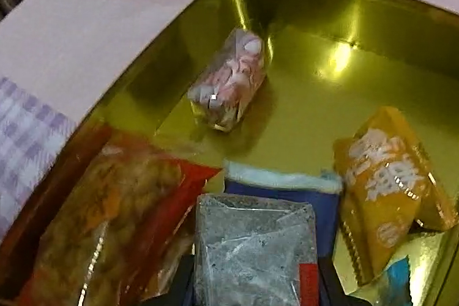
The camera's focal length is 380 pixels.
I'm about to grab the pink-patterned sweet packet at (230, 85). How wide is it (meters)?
0.029 m

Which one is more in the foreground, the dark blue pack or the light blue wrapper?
the light blue wrapper

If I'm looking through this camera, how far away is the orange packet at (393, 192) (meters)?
0.140 m

